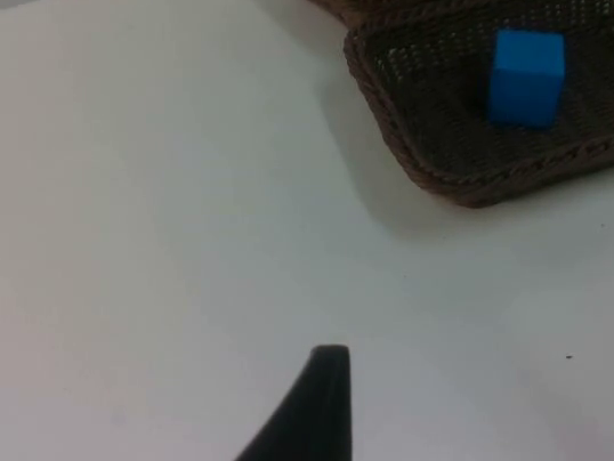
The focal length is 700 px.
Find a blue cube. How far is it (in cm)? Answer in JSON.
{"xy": [528, 70], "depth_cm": 50.2}
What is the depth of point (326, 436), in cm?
8.3
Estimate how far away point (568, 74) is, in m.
0.58
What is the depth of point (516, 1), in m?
0.57
